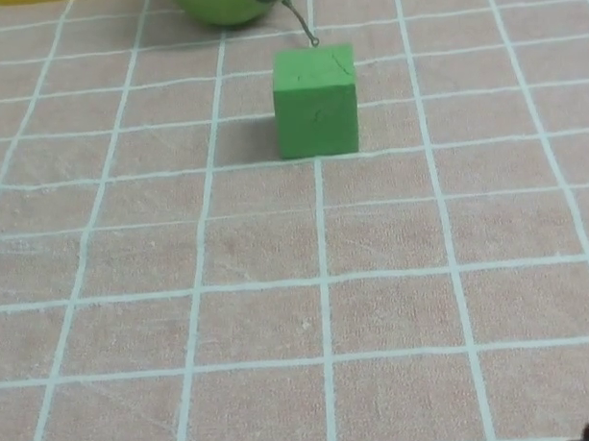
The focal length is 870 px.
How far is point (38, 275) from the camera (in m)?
0.363
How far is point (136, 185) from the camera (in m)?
0.401
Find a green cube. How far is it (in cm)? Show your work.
Location: (315, 70)
Edges: (311, 48), (320, 156)
Size in the image = √((320 − 311)² + (156 − 48)²) = 108 px
Physical size ≈ 4.9 cm
Depth = focal length × physical size ÷ size in the image = 870 × 4.9 ÷ 108 = 39.5 cm
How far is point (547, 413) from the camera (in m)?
0.278
